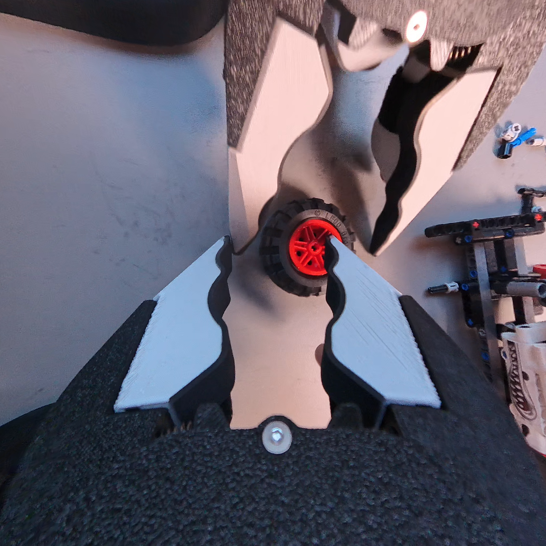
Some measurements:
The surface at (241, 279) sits 16.7 cm from the camera.
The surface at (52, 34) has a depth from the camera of 14.1 cm.
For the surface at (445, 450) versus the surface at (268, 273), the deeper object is the surface at (268, 273).
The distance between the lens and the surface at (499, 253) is 18.1 cm.
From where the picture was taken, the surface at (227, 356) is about 7.4 cm away.
